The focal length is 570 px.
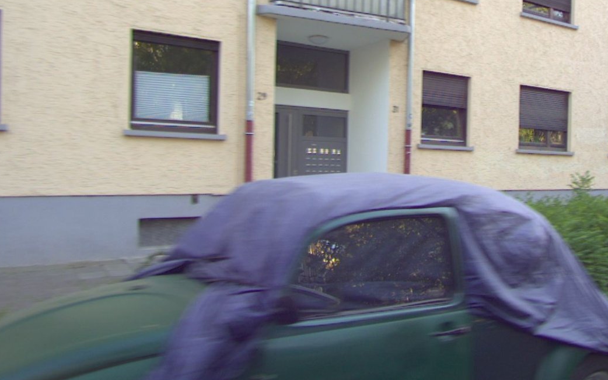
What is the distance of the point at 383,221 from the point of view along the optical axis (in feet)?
7.92

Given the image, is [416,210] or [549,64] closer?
[416,210]

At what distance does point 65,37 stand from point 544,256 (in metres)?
6.70

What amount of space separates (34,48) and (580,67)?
1072cm

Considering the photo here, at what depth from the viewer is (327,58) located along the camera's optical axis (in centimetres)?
1145

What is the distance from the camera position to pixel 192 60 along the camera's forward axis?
11.1m

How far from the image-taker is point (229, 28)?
8550 mm

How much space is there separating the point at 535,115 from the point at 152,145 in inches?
315

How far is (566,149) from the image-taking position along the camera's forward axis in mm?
12142

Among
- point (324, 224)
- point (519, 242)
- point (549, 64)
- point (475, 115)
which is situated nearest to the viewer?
point (324, 224)

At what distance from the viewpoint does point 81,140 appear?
25.5 feet

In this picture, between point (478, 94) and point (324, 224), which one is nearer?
point (324, 224)

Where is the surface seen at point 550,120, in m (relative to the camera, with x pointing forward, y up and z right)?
(12.04, 1.48, 5.44)

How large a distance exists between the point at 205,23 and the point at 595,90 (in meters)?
9.24

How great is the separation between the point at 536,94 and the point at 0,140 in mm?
9696

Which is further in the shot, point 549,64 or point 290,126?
point 549,64

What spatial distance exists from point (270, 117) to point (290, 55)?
3.61 meters

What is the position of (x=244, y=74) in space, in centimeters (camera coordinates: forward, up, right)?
(856, 162, -85)

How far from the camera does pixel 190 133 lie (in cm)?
831

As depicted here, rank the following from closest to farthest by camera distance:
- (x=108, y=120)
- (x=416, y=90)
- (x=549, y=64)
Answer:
(x=108, y=120), (x=416, y=90), (x=549, y=64)

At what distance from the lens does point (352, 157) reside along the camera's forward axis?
10.8 m

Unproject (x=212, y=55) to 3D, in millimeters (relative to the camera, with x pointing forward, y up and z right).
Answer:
(8555, 1883, -1295)

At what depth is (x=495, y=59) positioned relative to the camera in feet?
36.3
